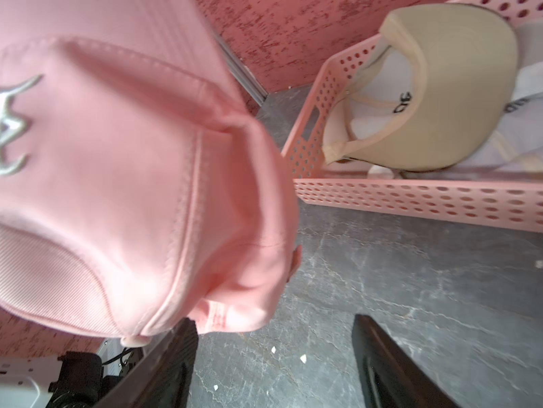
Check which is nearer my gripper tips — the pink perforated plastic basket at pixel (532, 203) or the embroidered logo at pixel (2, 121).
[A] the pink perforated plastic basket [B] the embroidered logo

[B]

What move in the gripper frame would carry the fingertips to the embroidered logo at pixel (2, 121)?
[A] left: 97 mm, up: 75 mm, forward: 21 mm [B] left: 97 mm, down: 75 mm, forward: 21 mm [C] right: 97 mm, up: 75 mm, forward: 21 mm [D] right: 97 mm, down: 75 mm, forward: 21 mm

[A]

